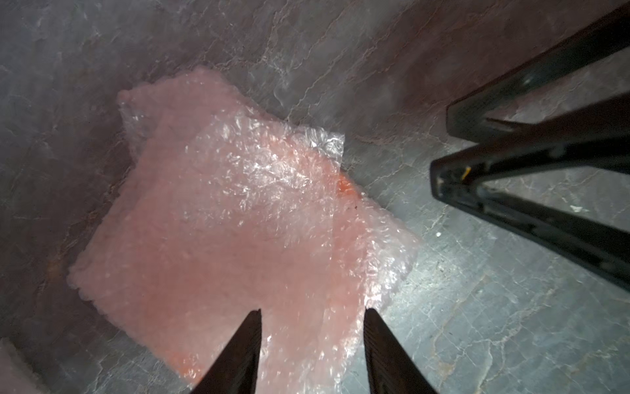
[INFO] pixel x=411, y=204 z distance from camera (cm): 15.3
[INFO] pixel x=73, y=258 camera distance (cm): 15.9
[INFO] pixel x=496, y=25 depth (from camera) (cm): 15.3
